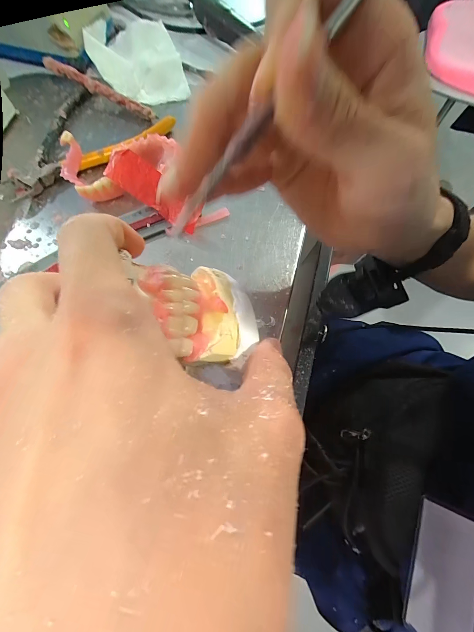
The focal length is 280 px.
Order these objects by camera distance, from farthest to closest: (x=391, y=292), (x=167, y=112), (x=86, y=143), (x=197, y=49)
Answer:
1. (x=197, y=49)
2. (x=167, y=112)
3. (x=86, y=143)
4. (x=391, y=292)

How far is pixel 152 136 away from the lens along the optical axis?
0.231m

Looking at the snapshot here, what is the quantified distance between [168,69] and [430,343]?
51.0 cm

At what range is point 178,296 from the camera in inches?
4.75

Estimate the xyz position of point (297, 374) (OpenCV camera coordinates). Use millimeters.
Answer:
(59, 57, 272)

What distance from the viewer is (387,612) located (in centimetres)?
29.7

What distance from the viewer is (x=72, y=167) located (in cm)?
22.2

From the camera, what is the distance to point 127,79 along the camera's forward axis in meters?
0.271

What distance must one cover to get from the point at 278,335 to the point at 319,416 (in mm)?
268

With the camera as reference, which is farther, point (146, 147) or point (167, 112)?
point (167, 112)

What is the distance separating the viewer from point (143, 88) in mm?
274

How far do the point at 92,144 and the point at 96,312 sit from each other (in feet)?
0.850

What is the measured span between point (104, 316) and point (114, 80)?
0.323 meters

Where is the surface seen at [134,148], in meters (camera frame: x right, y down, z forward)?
(-0.083, -0.135, 0.227)

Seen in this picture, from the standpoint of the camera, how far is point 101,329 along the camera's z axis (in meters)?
0.065

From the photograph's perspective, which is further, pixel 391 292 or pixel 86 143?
pixel 86 143

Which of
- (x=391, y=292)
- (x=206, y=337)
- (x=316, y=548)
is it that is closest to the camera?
(x=206, y=337)

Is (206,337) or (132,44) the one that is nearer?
(206,337)

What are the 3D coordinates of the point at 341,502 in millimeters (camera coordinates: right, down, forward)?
(117, 208, 314)

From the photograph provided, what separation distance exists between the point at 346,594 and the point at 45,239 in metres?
0.481

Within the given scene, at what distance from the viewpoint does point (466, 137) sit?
1.115 meters

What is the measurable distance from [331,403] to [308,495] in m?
0.129

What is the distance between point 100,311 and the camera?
0.222 feet
